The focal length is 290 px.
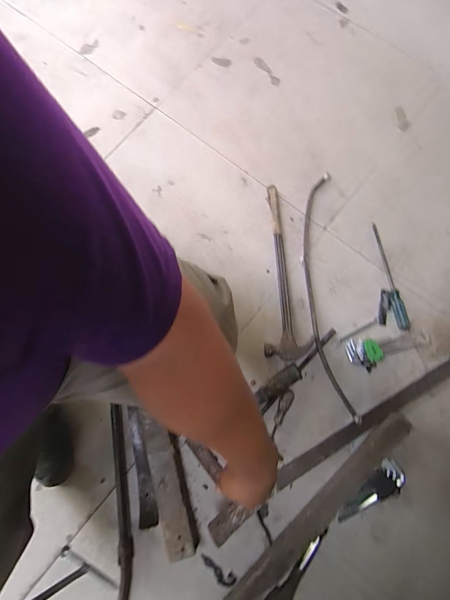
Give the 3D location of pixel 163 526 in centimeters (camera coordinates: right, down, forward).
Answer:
(-12.7, 46.5, 58.8)

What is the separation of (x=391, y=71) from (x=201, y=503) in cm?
123.2

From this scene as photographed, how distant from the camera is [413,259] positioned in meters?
0.717

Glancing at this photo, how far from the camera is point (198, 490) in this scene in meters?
0.628

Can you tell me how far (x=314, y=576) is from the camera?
591 millimetres

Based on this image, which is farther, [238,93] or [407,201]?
[238,93]

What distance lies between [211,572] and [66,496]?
34.9 cm

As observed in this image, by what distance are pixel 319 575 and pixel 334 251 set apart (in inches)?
27.92

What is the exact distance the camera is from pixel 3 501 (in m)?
0.357

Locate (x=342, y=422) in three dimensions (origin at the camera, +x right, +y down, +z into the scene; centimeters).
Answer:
(26.1, 27.3, 63.9)

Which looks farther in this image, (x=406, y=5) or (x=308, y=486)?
(x=406, y=5)

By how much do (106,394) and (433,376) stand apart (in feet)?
2.286

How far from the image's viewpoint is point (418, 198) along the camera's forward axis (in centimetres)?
74.1

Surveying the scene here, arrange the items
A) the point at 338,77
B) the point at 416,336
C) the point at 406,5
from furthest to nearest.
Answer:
the point at 406,5
the point at 338,77
the point at 416,336

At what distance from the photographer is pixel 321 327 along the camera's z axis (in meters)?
0.691

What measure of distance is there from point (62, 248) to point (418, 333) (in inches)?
30.35

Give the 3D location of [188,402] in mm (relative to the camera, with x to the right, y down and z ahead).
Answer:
(-32, 90, 251)

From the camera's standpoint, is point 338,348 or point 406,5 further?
point 406,5

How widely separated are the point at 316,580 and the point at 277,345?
1.578 ft

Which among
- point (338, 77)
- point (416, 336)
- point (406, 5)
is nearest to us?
point (416, 336)

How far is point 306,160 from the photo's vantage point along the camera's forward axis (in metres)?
0.772

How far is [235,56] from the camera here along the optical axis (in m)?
0.849

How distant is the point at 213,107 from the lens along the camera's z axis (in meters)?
0.822
